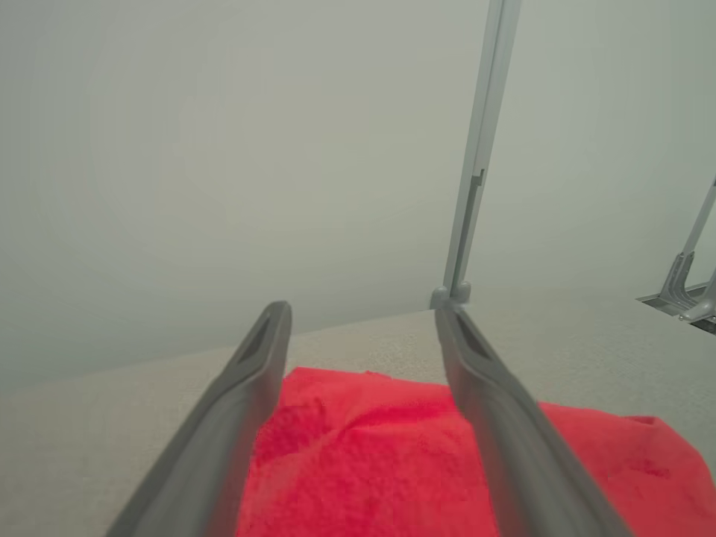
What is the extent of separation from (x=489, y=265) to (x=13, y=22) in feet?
2.931

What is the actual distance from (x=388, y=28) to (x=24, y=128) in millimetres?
510

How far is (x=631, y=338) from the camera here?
1.429 feet

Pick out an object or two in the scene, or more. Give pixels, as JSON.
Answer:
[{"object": "red garment", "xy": [369, 463]}]

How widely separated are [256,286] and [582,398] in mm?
504

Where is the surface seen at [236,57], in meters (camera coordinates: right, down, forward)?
(-0.166, -0.287, 0.492)

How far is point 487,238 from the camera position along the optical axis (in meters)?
0.836

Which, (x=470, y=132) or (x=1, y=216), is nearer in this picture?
(x=1, y=216)

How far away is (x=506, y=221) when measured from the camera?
33.25 inches

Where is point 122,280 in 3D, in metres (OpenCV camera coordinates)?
(-0.356, 0.019, 0.559)

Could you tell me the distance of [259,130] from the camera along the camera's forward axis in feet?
1.783

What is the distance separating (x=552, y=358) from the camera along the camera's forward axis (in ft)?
1.258

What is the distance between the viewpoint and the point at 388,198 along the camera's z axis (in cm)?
68.3

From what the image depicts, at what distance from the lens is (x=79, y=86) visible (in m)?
0.437

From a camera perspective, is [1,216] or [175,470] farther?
[1,216]

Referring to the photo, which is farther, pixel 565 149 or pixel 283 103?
pixel 565 149

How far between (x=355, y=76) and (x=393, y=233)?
11.31 inches

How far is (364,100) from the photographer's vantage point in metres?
0.590
